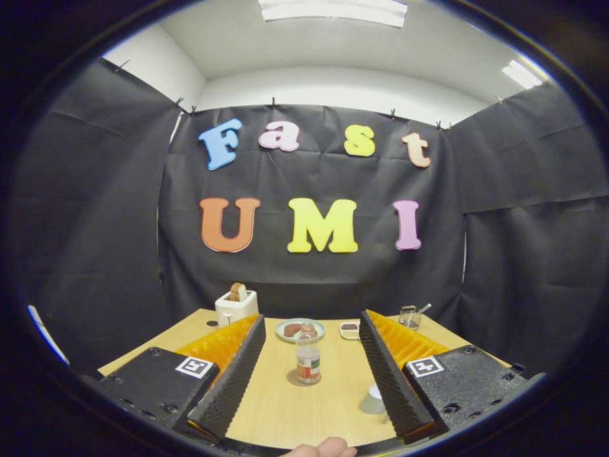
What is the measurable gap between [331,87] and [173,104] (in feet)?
3.68

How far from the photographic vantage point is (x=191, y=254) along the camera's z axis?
0.93 m

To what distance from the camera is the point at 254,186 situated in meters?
1.00

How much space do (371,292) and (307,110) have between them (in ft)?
4.05

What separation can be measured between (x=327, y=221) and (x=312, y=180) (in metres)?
0.25

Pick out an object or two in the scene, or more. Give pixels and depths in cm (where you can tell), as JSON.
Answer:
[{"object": "pale translucent cup", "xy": [373, 400]}, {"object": "round brownish coaster", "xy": [301, 379], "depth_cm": 38.6}, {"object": "light wooden table", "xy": [280, 412]}, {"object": "small white dish", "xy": [350, 330], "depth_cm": 69.2}, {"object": "spoon", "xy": [426, 308], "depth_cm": 73.1}, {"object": "round pale-green plate", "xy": [299, 330]}]

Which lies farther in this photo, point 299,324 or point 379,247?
point 379,247

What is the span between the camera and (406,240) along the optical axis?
3.258ft

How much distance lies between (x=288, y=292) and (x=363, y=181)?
73.9 centimetres

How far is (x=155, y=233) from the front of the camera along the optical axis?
2.966 ft

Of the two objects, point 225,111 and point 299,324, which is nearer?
point 299,324

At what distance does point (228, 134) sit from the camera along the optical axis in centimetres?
103.0

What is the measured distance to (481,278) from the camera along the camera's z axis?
2.771ft

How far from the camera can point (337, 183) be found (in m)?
1.02

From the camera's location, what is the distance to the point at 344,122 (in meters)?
1.07

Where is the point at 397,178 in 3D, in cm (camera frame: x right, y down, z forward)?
(50.5, -31.9, 103.2)

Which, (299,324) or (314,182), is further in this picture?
(314,182)

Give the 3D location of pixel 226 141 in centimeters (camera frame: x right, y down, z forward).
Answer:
(-44.2, -56.8, 102.5)
